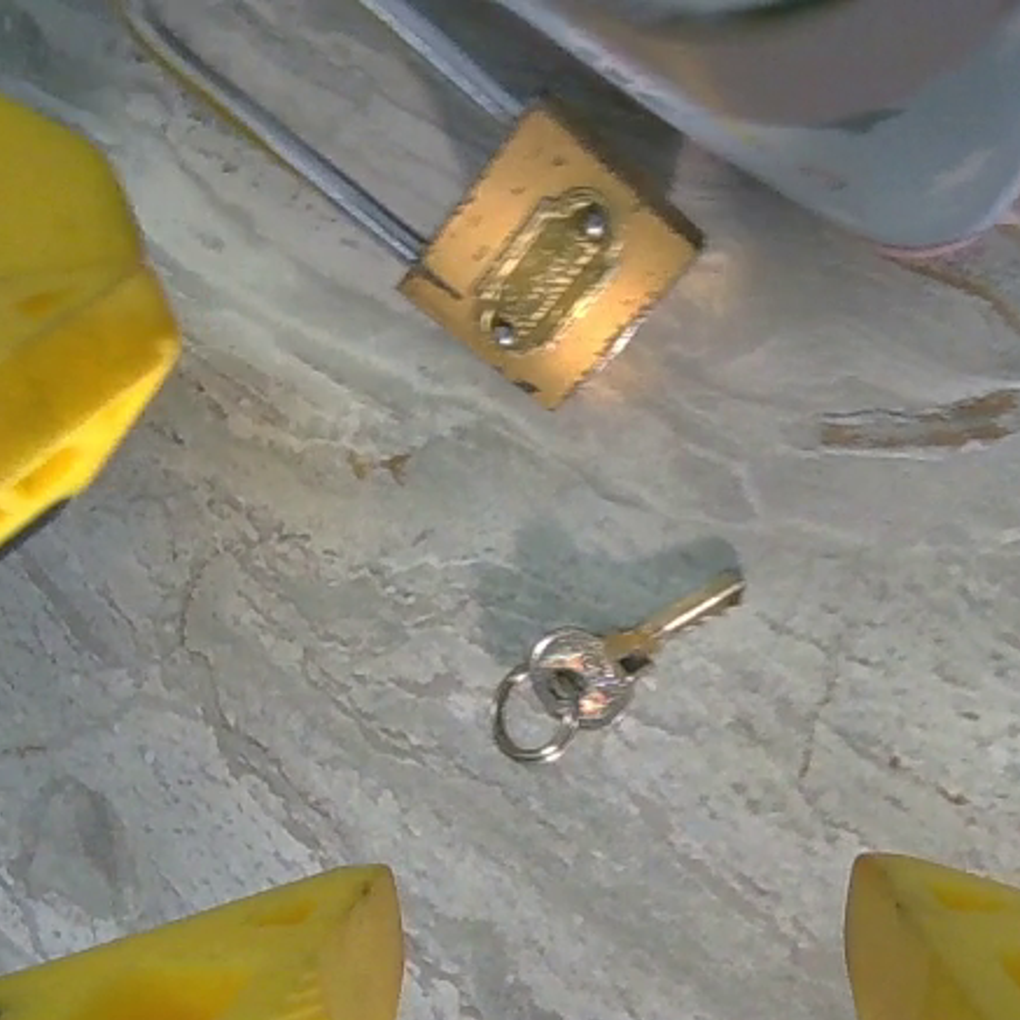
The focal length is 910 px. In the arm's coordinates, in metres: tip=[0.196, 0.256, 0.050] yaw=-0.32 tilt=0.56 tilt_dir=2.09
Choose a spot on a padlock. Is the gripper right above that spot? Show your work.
Padlock: pixel (552, 262)
Where the gripper would land: (733, 798)
Error right in the picture ≈ -0.013 m
Error up in the picture ≈ 0.069 m
Picture right, in the arm's axes = (cos(yaw), sin(yaw)) = (cos(-0.32), sin(-0.32)) = (0.949, -0.315)
Picture up, in the arm's axes = (-sin(yaw), cos(yaw)) = (0.315, 0.949)
Move = error right · picture right + error up · picture up = -0.013 · (0.949, -0.315) + 0.069 · (0.315, 0.949) = (0.009, 0.070) m
Target = tip + move = (0.196, 0.256) + (0.009, 0.070) = (0.205, 0.326) m
Distance to move = √(0.009² + 0.070²) = 0.071 m
Lined up (within 0.02 m)? 0.071 ≥ 0.02, so no
